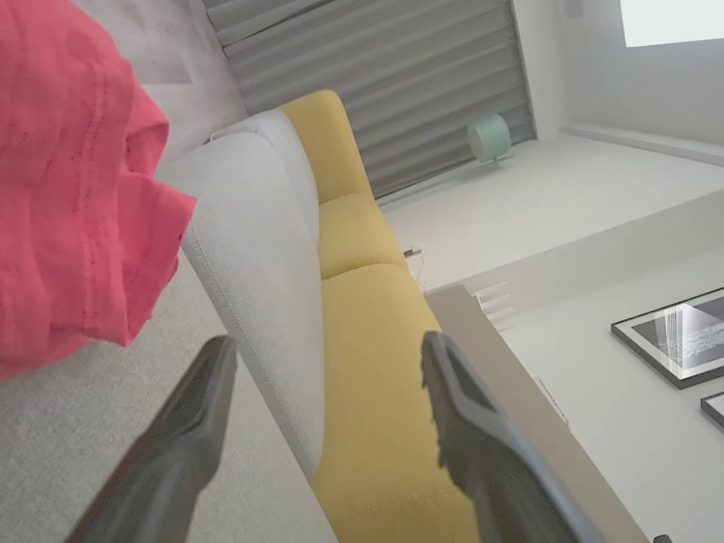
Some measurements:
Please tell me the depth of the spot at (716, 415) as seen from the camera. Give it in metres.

1.43 m or so.

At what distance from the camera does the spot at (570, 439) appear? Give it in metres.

The camera is 1.20 m from the spot at (570, 439).

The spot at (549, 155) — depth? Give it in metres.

3.41 m, roughly.

